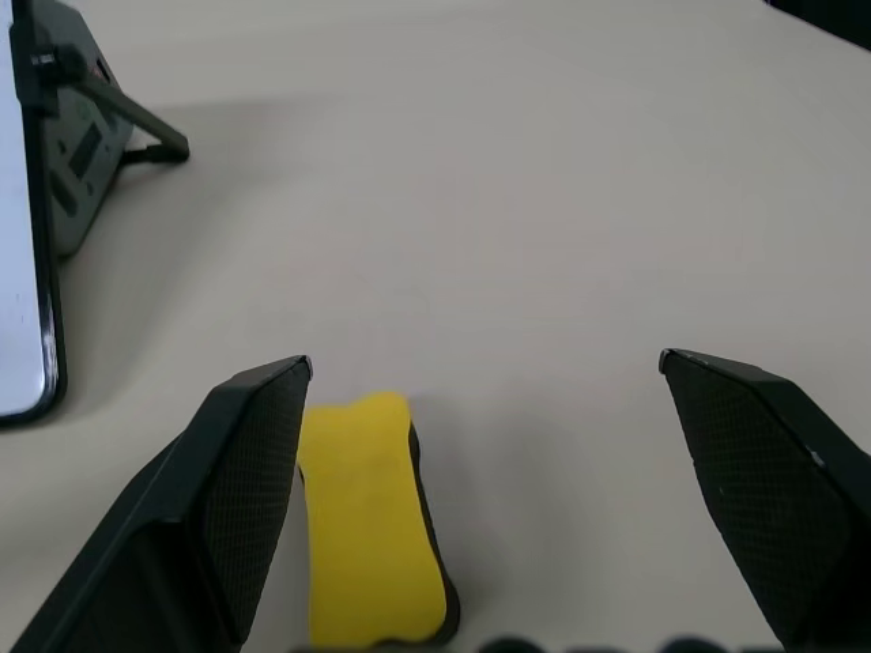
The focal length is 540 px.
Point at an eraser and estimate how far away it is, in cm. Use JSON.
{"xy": [368, 524], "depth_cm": 13.8}
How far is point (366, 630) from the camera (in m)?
0.124
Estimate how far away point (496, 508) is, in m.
0.155
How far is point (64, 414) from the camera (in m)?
0.184
